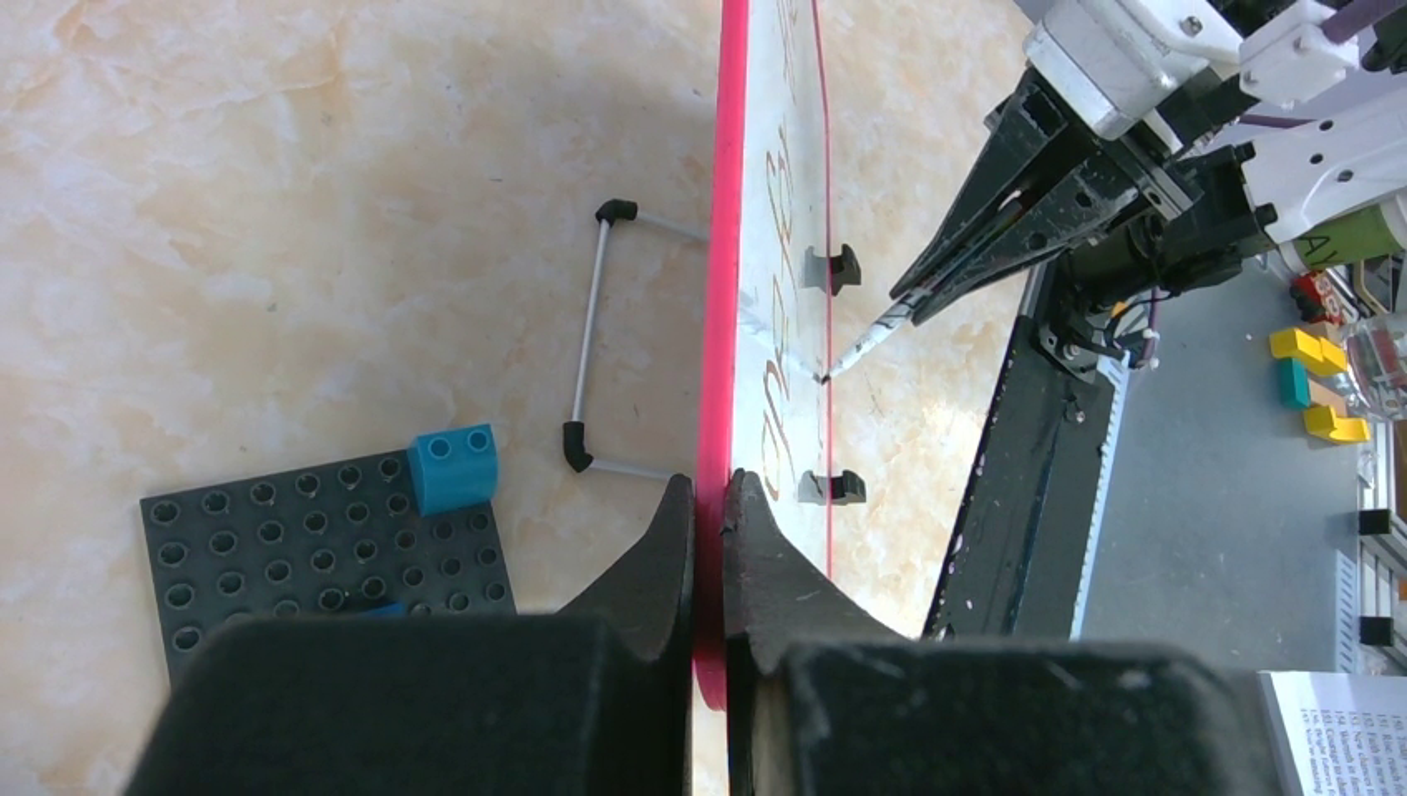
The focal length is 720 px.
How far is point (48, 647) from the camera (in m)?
0.255
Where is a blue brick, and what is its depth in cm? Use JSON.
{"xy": [452, 466], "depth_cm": 29.9}
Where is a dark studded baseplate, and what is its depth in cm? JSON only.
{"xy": [316, 549], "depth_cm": 29.2}
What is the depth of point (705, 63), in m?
0.474
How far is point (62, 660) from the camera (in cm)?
25.5
